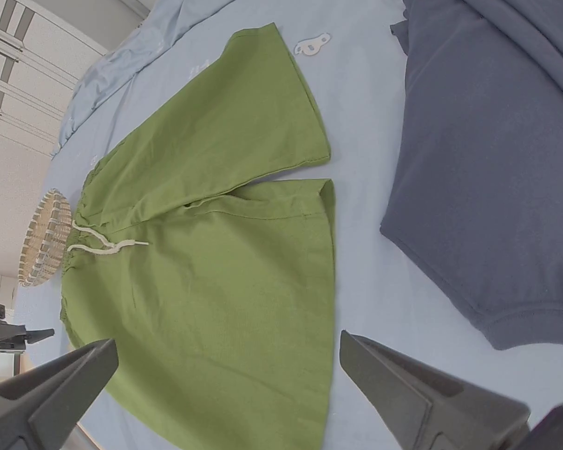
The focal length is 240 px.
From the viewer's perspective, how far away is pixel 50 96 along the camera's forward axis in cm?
99.6

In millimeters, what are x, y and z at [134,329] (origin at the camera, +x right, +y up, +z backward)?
(-174, -132, -243)

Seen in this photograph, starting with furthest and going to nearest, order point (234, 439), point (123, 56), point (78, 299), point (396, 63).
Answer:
point (123, 56)
point (78, 299)
point (396, 63)
point (234, 439)

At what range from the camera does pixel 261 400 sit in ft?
0.561

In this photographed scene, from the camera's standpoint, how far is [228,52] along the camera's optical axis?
0.295 meters

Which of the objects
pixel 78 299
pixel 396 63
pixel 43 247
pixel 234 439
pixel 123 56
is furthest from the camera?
pixel 123 56

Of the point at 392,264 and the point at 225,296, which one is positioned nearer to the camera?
the point at 392,264

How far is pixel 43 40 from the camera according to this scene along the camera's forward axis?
0.649 metres

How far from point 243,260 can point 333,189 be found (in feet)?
0.325

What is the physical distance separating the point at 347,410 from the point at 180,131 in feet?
1.196

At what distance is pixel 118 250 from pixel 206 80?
10.97 inches

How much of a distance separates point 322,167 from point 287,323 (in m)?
0.137

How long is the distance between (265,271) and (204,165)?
139mm

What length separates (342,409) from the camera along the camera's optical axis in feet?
0.507

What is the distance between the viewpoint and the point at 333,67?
0.245m

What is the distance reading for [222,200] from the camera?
23.7cm

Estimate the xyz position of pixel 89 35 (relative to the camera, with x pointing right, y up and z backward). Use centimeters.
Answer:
(-91.8, 100.3, -76.3)

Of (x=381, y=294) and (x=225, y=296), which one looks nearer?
(x=381, y=294)

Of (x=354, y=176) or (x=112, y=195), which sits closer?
(x=354, y=176)

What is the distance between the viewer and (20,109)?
38.19 inches

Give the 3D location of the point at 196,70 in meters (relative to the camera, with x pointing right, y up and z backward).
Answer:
(-0.144, 0.288, -0.376)

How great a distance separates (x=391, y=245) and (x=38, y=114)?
2212mm

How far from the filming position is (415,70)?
19.4 cm
